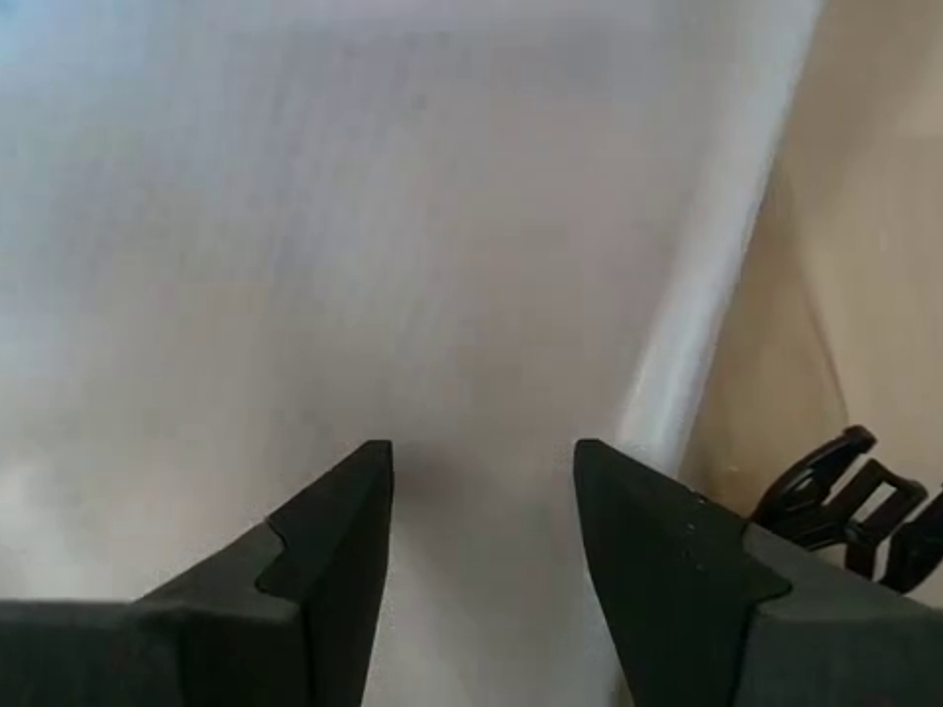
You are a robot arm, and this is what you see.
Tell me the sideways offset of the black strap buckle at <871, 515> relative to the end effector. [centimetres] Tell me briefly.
From here, 6.3 centimetres to the right.
